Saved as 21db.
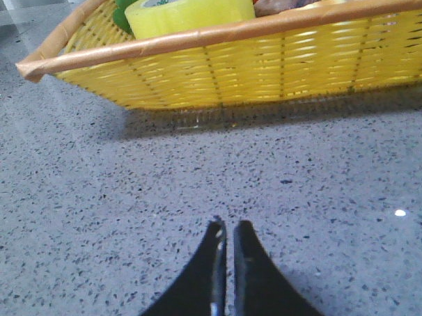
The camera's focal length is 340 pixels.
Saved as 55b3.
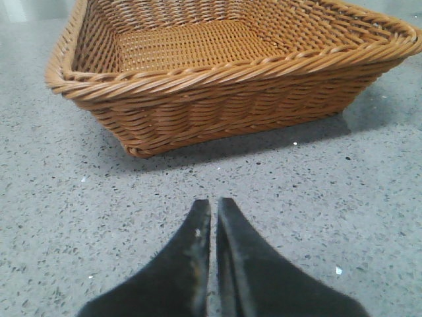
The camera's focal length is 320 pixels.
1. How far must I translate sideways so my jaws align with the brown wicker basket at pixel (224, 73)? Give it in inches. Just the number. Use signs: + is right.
+0.3
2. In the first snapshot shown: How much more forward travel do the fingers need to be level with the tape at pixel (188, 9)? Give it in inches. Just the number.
7.4
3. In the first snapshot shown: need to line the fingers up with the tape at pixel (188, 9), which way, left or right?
left
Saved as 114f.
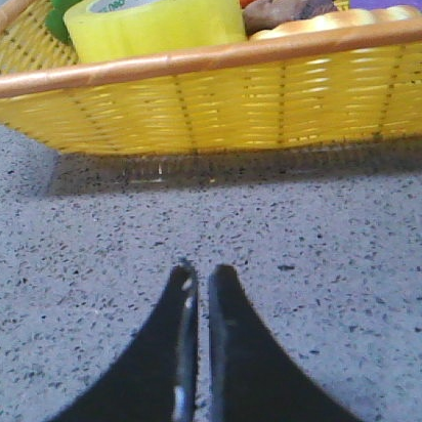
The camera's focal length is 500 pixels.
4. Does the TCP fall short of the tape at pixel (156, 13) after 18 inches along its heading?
No.
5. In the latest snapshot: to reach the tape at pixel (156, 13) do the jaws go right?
No.
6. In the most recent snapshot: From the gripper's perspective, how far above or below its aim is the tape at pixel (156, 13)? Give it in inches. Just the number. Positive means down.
-2.0
